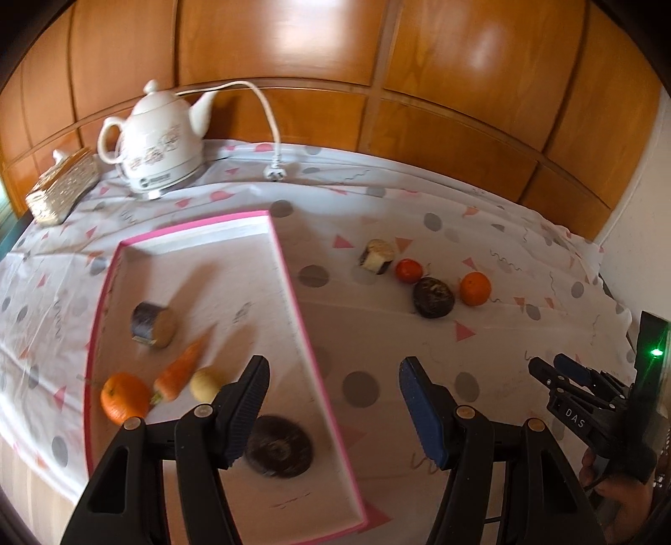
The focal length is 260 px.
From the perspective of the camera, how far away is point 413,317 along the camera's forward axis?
24.5 cm

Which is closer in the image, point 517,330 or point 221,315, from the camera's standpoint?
point 221,315

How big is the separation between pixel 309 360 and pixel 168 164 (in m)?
0.361

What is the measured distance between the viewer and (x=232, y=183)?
30.7 centimetres

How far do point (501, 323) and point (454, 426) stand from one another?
25.2 cm

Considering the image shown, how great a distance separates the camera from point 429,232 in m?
0.345

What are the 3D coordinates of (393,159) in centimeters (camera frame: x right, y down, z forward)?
(11.4, -25.1, 43.3)

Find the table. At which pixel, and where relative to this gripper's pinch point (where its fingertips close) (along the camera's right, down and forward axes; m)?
(524, 243), offset (0.344, -0.123, 0.235)

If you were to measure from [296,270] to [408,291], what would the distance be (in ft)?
0.392

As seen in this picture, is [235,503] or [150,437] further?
[235,503]

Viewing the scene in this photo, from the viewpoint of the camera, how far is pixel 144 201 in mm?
313

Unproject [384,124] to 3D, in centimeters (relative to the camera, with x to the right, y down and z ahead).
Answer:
(9.2, -29.9, 38.3)

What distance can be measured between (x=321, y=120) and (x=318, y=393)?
0.435 m

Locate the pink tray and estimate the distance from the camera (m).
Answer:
(289, 293), 0.205 m

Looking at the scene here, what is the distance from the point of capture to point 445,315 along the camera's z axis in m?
0.253

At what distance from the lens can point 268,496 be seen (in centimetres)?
12.7

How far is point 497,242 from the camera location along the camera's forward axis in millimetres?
359

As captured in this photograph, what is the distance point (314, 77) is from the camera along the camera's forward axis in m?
0.322

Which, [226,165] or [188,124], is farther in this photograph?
[226,165]
